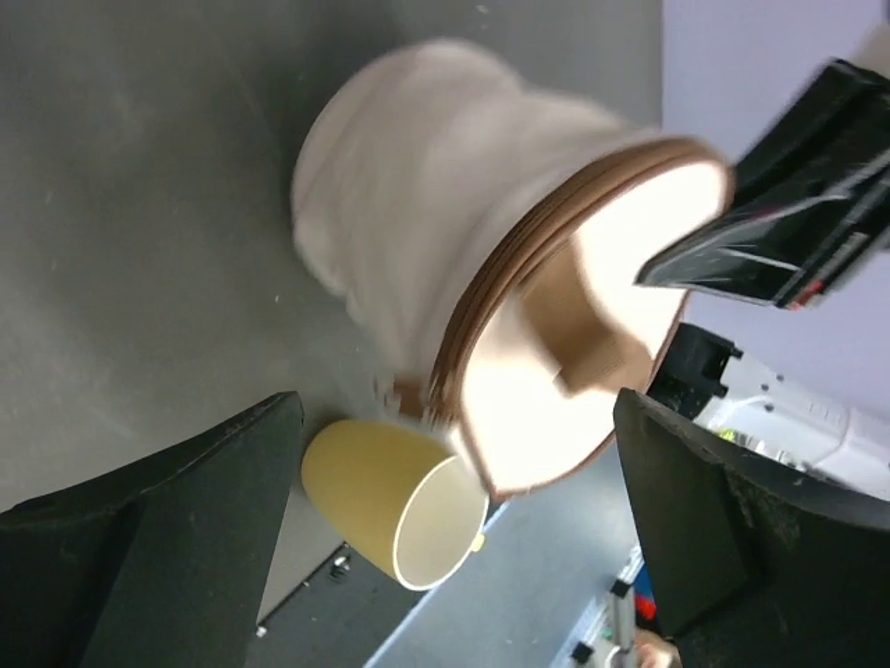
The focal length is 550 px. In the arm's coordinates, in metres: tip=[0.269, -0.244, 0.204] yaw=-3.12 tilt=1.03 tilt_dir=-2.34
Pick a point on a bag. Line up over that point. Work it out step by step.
Bag: at (417, 237)
Spot straight below the gripper: (173, 319)
Offset right in the image ≈ 0.041 m
Offset up in the image ≈ 0.042 m
Image right, in the arm's axes = (cos(yaw), sin(yaw)) = (cos(-3.12), sin(-3.12)) = (-1.000, -0.022)
Image up, in the arm's axes = (-sin(yaw), cos(yaw)) = (0.022, -1.000)
Move = offset right × image right + offset up × image up = 0.041 × (-1.000, -0.022) + 0.042 × (0.022, -1.000) = (-0.040, -0.043) m
Goal = tip + move = (0.269, -0.244) + (-0.040, -0.043) = (0.229, -0.287) m
Length of the move = √((-0.040)² + (-0.043)²) = 0.059 m
Lined up before moving (within 0.02 m)? 0.059 ≥ 0.02, so no
